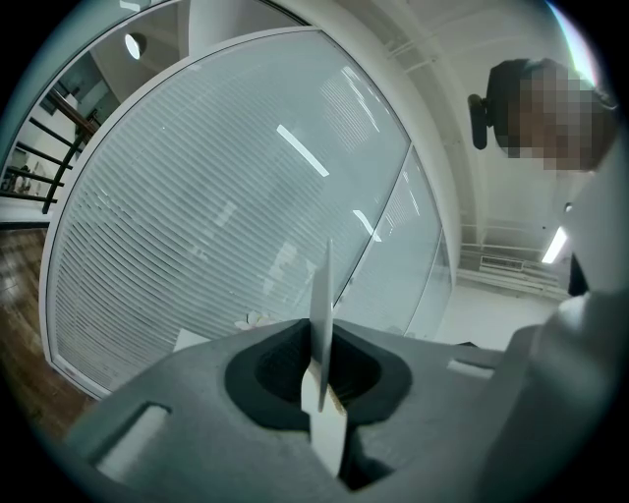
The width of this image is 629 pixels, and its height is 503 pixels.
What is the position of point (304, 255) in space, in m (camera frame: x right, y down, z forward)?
(-0.036, 0.026, 0.541)

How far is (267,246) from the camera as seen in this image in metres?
0.47

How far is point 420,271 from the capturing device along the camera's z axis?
1139mm

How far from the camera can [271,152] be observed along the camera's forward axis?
16.89 inches

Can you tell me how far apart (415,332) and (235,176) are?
2.04 m

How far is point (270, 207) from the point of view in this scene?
456 mm

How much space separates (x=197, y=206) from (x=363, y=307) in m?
0.83

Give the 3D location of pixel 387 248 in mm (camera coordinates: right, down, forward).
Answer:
(424, -4, 801)

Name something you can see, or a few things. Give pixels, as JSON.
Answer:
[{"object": "plate", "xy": [321, 296]}]

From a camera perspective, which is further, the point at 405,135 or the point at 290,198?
the point at 405,135

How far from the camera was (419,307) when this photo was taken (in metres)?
1.26

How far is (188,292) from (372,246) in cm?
78.1

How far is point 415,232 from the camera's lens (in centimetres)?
99.5

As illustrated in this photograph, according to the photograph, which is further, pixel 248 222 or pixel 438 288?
pixel 438 288

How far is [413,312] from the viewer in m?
1.20

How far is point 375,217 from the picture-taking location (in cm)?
72.2

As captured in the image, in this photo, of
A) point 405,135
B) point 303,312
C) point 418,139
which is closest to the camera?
point 303,312

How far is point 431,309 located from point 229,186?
2.42m
